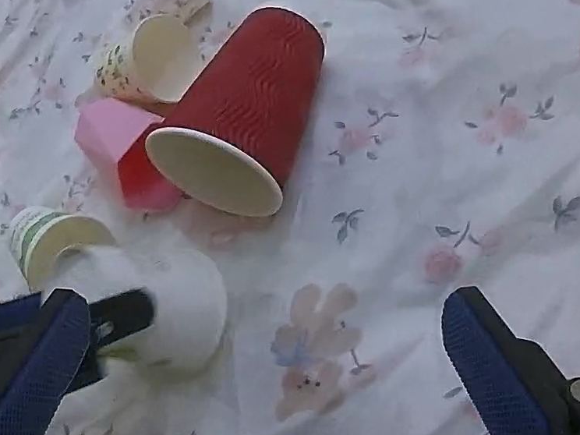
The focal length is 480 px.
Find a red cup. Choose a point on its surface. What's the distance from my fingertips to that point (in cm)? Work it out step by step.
Where the fingertips would meet: pixel (268, 295), depth ≈ 12.9 cm
Red cup: pixel (230, 141), depth ≈ 24.7 cm
Forward = object depth − fingertip depth = 24.7 − 12.9 = 11.8 cm
Right of the fingertips ≈ -1.9 cm
Down from the fingertips ≈ -4.8 cm
Distance = √(forward² + right² + down²) = √(11.8² + (-1.9)² + (-4.8)²) = 12.9 cm
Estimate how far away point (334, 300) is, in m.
0.254
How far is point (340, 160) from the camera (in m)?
0.296
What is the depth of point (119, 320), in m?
0.189
